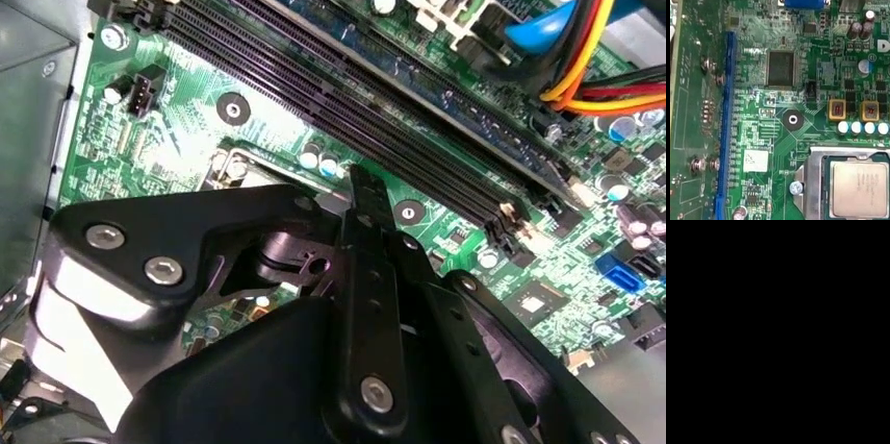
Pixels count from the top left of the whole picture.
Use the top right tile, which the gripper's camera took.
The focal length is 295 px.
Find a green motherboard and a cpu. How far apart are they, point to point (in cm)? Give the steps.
Green motherboard: pixel (793, 96), depth ≈ 16.8 cm
Cpu: pixel (859, 191), depth ≈ 15.8 cm
Gap in the image plane ≈ 6.3 cm
Depth gap = 16.8 − 15.8 = 1.0 cm
Straight-line distance = √(gap in the image plane² + depth gap²) = √(6.3² + 1.0²) = 6.4 cm
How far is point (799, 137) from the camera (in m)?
0.166
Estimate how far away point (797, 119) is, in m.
0.167
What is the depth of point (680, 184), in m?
0.101
